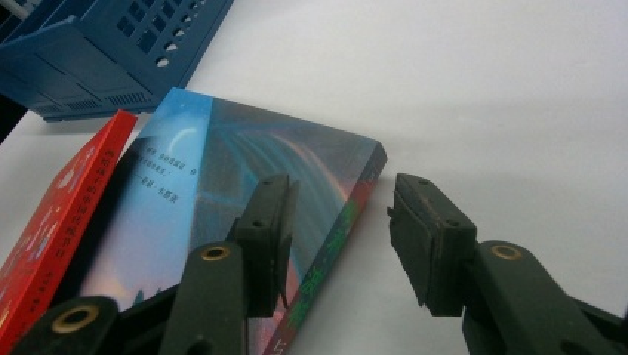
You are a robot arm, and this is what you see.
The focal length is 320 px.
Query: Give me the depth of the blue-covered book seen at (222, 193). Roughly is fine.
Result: It's roughly 0.16 m from the lens.
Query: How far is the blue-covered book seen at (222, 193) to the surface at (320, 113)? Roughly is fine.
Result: Looks like 0.09 m.
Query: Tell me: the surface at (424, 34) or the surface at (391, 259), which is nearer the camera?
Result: It looks like the surface at (391, 259) is nearer.
